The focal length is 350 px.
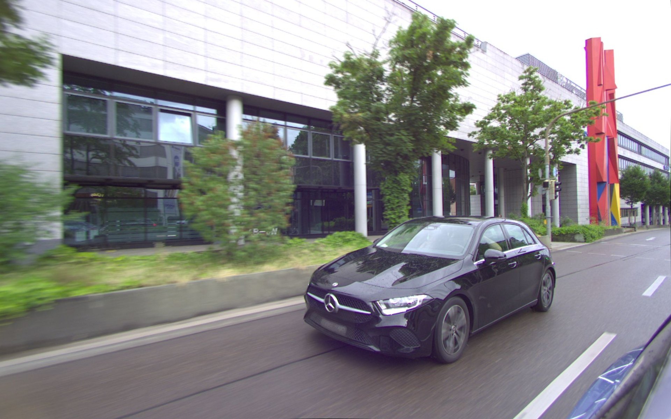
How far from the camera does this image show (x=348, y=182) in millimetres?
20165

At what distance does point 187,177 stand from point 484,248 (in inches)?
243

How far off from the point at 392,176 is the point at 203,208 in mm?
7743

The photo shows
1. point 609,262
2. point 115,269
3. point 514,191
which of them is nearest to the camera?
point 115,269

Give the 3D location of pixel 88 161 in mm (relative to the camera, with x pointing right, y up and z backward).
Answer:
(-8636, 1497, -12360)

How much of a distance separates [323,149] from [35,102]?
47.4 ft

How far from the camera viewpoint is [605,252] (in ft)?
41.0

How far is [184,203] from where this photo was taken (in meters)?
6.87

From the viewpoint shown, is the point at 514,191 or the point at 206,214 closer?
the point at 206,214

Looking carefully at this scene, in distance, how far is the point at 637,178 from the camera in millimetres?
39443

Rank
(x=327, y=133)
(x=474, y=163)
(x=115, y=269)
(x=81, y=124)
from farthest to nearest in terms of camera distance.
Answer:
(x=474, y=163), (x=327, y=133), (x=81, y=124), (x=115, y=269)

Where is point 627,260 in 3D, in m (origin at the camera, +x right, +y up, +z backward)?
(8.97, -1.60, -10.51)

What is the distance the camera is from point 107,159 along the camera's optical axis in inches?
499

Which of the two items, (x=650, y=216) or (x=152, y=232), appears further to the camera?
(x=650, y=216)

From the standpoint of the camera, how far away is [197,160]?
7766 millimetres

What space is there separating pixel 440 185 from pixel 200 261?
19571 millimetres

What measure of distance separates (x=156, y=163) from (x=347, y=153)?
41.3 feet

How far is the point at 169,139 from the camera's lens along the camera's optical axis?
14.4 metres

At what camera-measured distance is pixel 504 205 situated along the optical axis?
42.9 metres

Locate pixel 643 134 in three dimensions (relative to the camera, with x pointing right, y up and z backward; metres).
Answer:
(56.17, 12.34, -62.30)

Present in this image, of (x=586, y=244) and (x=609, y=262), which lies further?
(x=586, y=244)

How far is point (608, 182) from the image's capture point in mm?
29151

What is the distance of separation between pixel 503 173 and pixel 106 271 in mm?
45139
